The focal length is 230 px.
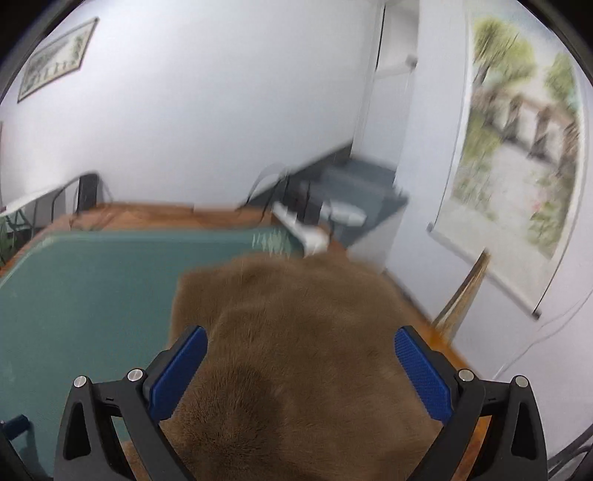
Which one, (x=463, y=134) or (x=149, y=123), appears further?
(x=149, y=123)

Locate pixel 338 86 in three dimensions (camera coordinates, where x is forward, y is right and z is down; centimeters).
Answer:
(140.5, 30.4, -137.0)

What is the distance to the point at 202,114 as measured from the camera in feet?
4.176

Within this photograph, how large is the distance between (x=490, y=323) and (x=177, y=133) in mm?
2180

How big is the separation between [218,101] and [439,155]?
1.457 metres

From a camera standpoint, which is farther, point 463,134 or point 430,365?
point 463,134

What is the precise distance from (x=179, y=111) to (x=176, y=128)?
0.131 m

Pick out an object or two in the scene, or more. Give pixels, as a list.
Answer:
- white power strip [304,229]
- wall scroll [519,155]
- towel [296,351]

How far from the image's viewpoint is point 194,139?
135.7 centimetres

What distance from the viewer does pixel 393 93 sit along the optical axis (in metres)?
1.188

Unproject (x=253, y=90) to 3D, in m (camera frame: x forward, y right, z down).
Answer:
(1.280, -0.326, -1.206)

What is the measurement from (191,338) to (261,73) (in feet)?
5.859

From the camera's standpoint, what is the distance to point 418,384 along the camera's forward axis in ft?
0.256

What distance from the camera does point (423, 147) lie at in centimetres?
105.4

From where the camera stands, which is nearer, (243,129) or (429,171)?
(429,171)

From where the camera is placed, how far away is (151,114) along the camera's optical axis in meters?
1.127

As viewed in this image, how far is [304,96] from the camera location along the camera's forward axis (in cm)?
140.3

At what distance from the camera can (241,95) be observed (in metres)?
1.274
